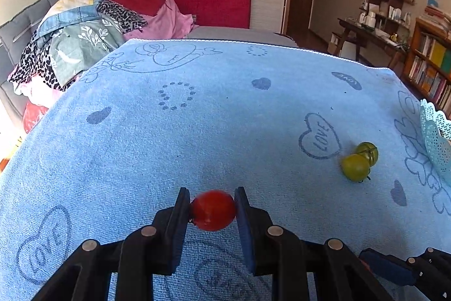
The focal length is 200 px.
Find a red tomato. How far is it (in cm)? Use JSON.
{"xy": [213, 210], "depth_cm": 10.7}
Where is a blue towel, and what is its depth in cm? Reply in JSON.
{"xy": [181, 129], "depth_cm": 21.0}
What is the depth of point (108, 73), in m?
0.306
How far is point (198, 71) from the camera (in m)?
0.306
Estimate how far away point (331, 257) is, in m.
0.057
